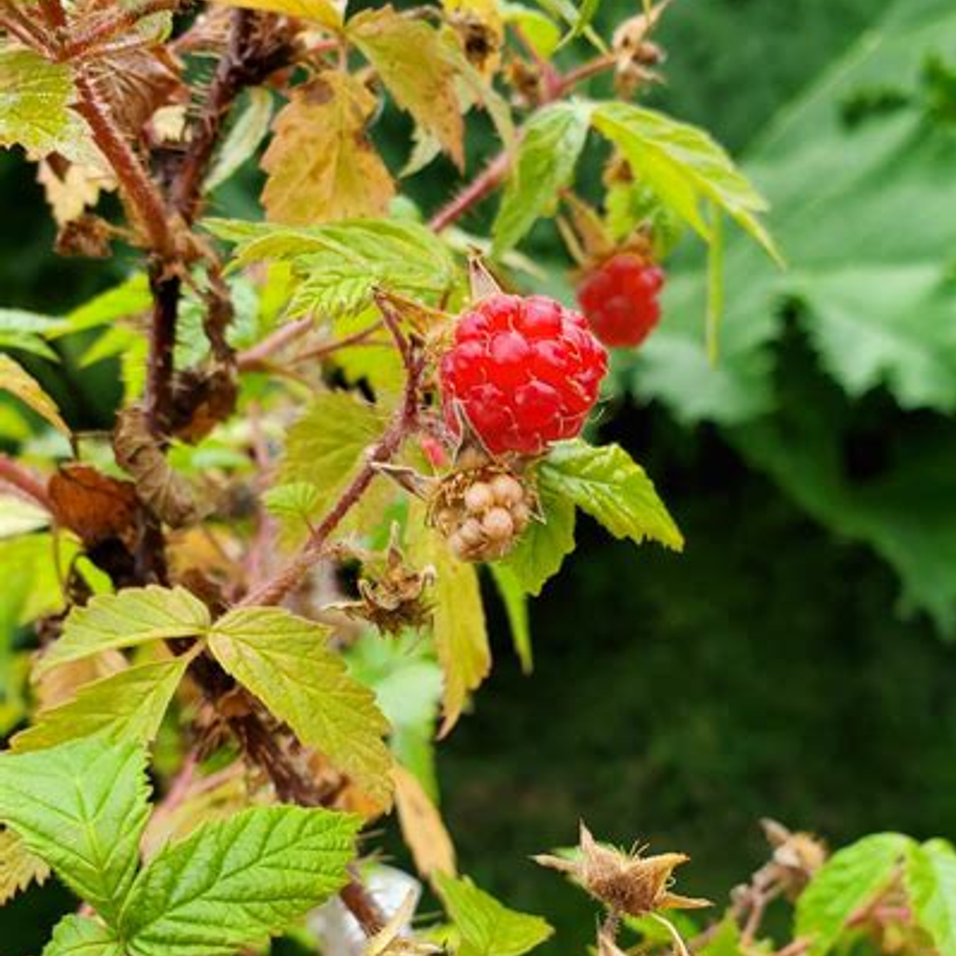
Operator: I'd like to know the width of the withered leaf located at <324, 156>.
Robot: Approx. 0.8 inches
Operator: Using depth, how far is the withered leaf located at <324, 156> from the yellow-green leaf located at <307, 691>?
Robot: Approx. 3.3 inches
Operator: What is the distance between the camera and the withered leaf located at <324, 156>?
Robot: Approx. 13.6 inches
